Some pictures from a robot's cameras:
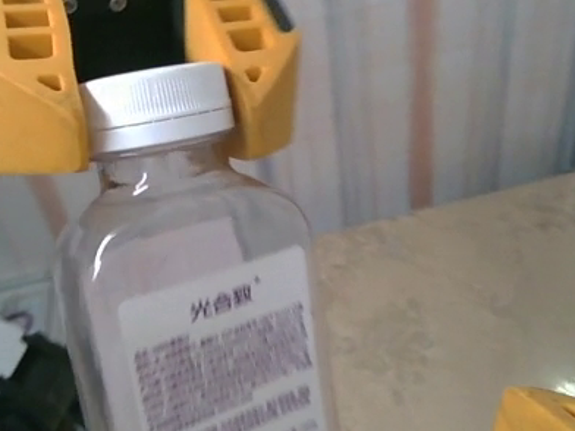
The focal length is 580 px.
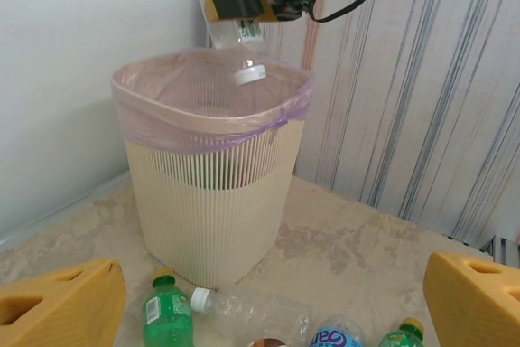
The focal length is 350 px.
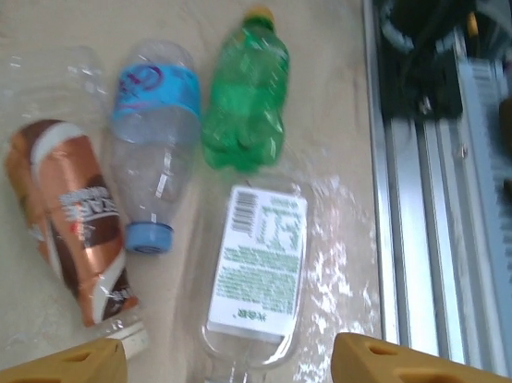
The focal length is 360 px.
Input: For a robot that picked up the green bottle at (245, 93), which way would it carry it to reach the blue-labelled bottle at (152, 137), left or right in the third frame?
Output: left
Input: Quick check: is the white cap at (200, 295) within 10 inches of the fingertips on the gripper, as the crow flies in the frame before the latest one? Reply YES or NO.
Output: NO
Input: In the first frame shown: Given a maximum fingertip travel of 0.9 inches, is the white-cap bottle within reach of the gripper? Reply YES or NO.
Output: NO
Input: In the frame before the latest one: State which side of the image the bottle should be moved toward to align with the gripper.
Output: right
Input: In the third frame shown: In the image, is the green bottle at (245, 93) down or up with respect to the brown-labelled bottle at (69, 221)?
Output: up
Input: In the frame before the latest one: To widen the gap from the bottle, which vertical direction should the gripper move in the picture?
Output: up
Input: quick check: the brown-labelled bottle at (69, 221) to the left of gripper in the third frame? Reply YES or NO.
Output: YES
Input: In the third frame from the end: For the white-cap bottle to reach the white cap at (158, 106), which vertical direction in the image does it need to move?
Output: up
